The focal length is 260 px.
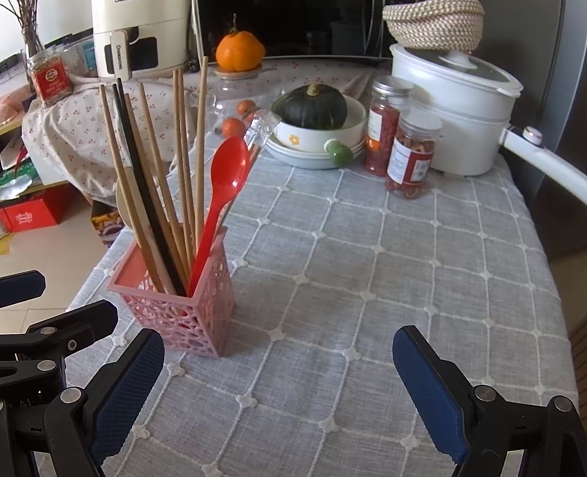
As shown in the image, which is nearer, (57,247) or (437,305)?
(437,305)

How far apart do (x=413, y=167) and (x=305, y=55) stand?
14.74 inches

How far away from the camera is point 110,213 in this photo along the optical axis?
2.228 ft

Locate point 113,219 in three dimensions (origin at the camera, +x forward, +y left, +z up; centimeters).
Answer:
(68.4, 46.2, 5.0)

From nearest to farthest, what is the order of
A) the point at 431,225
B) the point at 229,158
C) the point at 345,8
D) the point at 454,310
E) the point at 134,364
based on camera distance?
the point at 134,364 < the point at 229,158 < the point at 454,310 < the point at 431,225 < the point at 345,8

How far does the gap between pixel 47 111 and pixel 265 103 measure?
0.553 meters

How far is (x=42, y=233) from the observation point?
0.808 metres

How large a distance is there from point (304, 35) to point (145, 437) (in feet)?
2.310

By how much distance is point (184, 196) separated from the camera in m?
0.232

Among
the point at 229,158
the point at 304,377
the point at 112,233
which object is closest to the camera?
the point at 229,158

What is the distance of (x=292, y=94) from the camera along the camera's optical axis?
44.9 cm

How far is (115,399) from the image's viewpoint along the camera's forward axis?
0.063 meters

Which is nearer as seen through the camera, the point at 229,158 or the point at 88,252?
the point at 229,158

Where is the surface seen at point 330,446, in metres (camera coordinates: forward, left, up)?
(0.206, -0.032, -0.170)

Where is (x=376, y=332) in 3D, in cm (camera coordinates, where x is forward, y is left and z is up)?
(28.4, -8.3, -9.3)

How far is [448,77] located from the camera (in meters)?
0.349

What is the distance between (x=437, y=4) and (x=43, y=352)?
0.552 metres

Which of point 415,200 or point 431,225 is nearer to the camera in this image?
point 431,225

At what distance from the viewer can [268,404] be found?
0.766 ft

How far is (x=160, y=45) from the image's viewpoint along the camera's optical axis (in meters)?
0.534

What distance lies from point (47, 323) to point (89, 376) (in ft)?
0.646

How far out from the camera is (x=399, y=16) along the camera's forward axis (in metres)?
0.369

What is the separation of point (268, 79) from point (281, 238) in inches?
13.98
